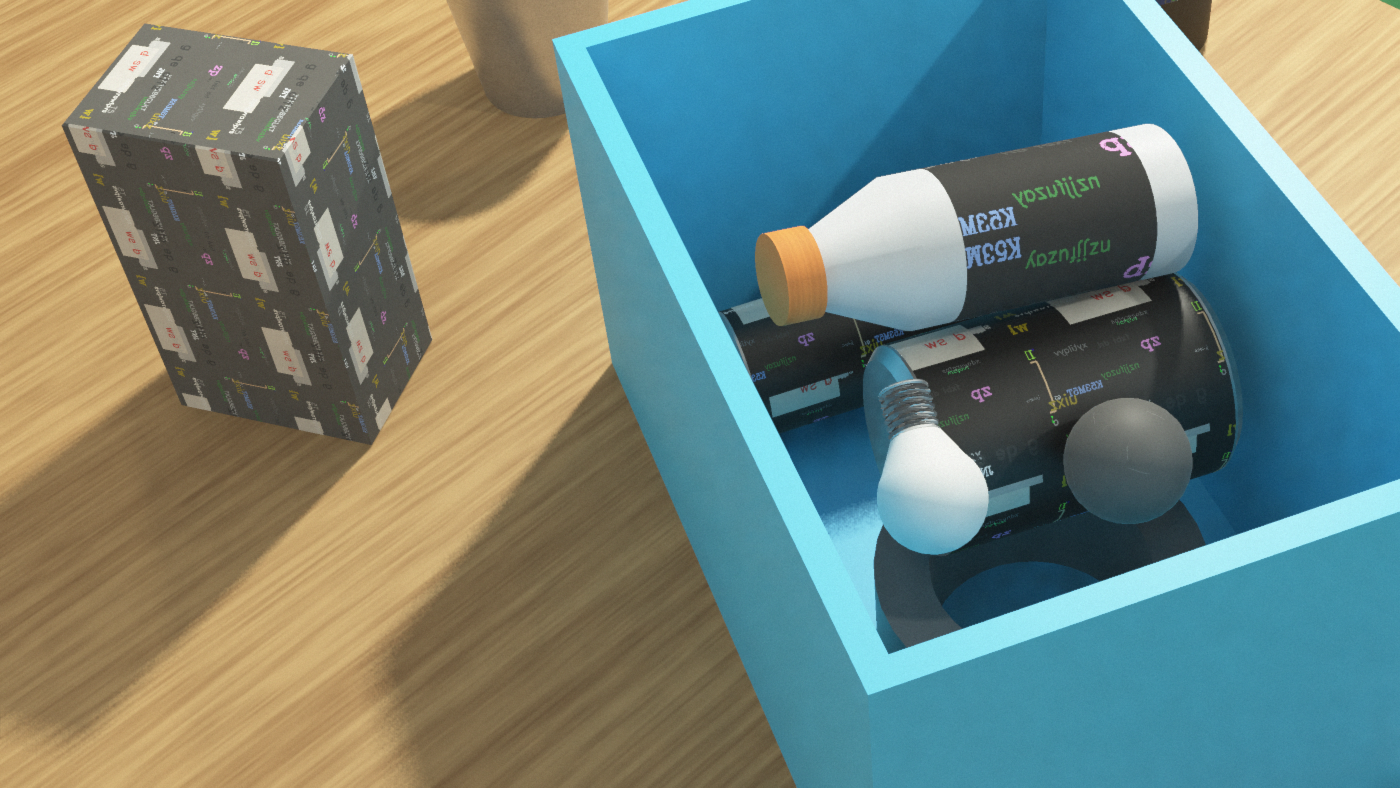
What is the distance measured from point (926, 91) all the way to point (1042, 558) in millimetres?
186

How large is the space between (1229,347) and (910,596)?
135mm

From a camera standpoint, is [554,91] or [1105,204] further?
[554,91]

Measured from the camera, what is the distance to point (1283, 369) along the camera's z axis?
665 mm

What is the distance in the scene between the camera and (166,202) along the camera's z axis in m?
0.744

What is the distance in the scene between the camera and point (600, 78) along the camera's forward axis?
2.283 feet

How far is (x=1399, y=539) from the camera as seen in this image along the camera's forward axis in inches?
21.66

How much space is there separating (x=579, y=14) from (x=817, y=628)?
1.417 ft

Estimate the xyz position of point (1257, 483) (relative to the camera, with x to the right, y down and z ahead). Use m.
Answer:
(0.199, 0.032, 0.713)

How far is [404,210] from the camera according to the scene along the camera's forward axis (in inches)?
36.04

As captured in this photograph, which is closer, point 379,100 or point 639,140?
point 639,140

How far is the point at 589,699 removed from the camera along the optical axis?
2.385ft

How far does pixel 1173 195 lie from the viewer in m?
0.643

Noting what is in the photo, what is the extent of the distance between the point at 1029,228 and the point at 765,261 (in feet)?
0.275

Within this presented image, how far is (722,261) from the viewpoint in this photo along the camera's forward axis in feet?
2.641

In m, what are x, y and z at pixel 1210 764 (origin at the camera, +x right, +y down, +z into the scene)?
(0.155, 0.113, 0.607)

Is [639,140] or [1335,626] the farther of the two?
[639,140]
